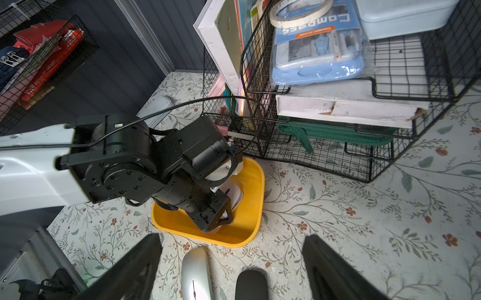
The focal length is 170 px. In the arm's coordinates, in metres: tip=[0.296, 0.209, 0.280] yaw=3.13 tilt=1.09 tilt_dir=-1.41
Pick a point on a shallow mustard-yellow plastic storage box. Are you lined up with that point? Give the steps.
Shallow mustard-yellow plastic storage box: pixel (236, 233)
Going straight down, the gripper lands at: (279, 262)
Error right in the image ≈ -0.076 m
Error up in the image ≈ 0.044 m
Image right, in the arm's axes = (cos(yaw), sin(yaw)) = (cos(3.13), sin(3.13)) = (-1.000, 0.012)
Image up, in the arm's axes = (-sin(yaw), cos(yaw)) = (-0.012, -1.000)
Move = error right × image right + error up × image up = -0.076 × (-1.000, 0.012) + 0.044 × (-0.012, -1.000) = (0.075, -0.045) m
Goal = tip + move = (0.296, 0.209) + (0.075, -0.045) = (0.371, 0.164) m
Length of the move = √(0.075² + (-0.045)²) = 0.087 m
Lined up (within 0.02 m)? 0.087 ≥ 0.02, so no
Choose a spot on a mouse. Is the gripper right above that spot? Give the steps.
Mouse: pixel (194, 273)
Going straight down, the gripper lands at: (279, 262)
Error right in the image ≈ -0.163 m
Error up in the image ≈ -0.018 m
Image right, in the arm's axes = (cos(yaw), sin(yaw)) = (cos(3.13), sin(3.13)) = (-1.000, 0.012)
Image up, in the arm's axes = (-sin(yaw), cos(yaw)) = (-0.012, -1.000)
Move = error right × image right + error up × image up = -0.163 × (-1.000, 0.012) + (-0.018) × (-0.012, -1.000) = (0.163, 0.016) m
Goal = tip + move = (0.296, 0.209) + (0.163, 0.016) = (0.459, 0.225) m
Length of the move = √(0.163² + 0.016²) = 0.164 m
Lined up (within 0.02 m)? 0.164 ≥ 0.02, so no
